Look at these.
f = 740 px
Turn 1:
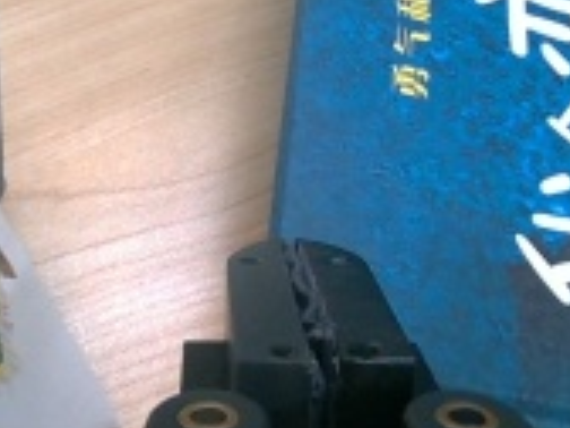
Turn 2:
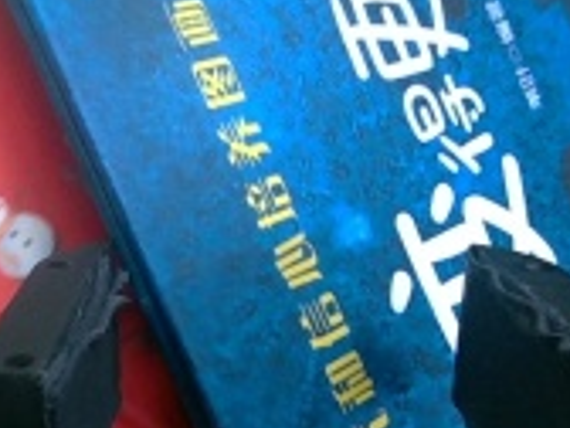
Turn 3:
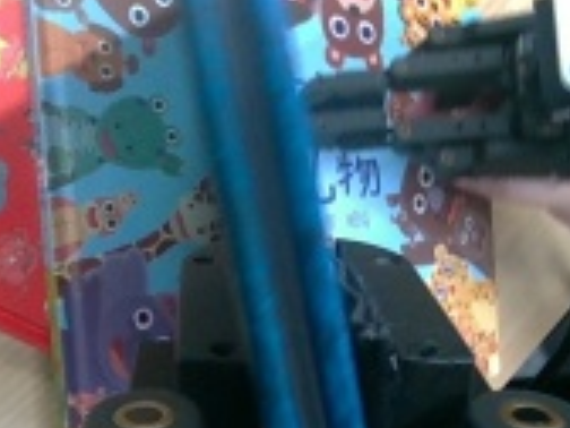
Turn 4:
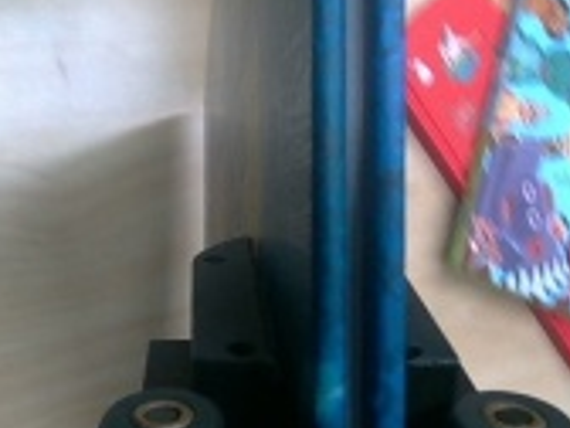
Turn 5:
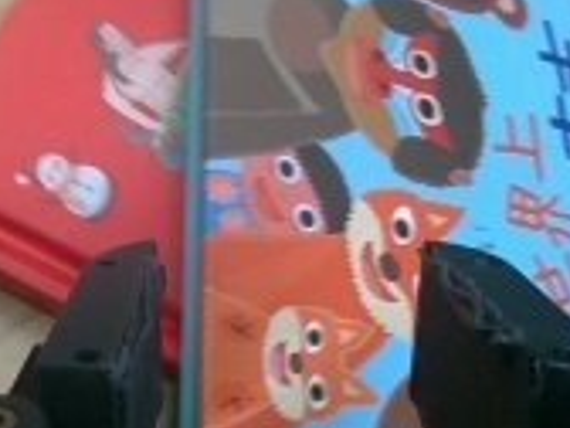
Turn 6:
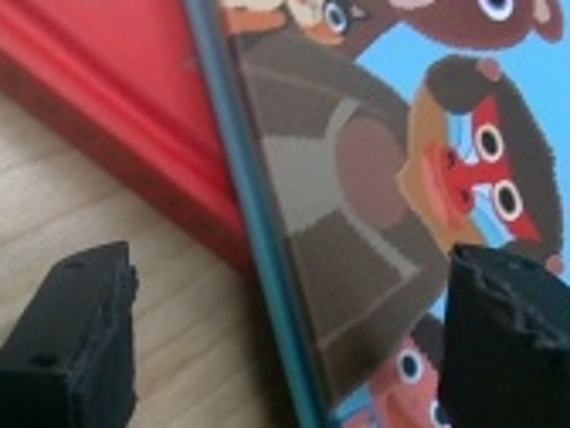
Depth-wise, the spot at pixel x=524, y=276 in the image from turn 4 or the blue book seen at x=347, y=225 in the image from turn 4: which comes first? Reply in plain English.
I'd say the blue book seen at x=347, y=225 in the image from turn 4.
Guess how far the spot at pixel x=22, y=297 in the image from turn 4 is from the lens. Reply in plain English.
The depth is 0.325 metres.
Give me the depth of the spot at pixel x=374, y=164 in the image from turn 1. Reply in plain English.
That's 0.133 metres.
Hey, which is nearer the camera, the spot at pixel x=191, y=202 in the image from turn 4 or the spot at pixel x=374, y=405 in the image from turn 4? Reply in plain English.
The spot at pixel x=374, y=405 in the image from turn 4 is closer.
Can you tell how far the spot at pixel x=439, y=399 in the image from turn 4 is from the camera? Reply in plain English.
Looks like 0.080 metres.
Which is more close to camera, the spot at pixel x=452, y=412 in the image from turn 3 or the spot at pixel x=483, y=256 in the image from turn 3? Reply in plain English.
The spot at pixel x=452, y=412 in the image from turn 3 is the nearer one.
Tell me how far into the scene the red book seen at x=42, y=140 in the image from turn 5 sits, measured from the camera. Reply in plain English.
Roughly 0.126 metres from the viewpoint.
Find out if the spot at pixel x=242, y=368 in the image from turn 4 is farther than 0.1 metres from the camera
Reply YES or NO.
NO.
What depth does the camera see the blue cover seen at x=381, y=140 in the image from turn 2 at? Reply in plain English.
About 0.117 metres.
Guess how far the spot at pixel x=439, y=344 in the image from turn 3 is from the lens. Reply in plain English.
Its depth is about 0.082 metres.
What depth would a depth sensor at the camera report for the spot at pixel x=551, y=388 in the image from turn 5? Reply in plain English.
I'd say 0.073 metres.
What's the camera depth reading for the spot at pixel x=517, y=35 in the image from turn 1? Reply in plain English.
The depth is 0.163 metres.
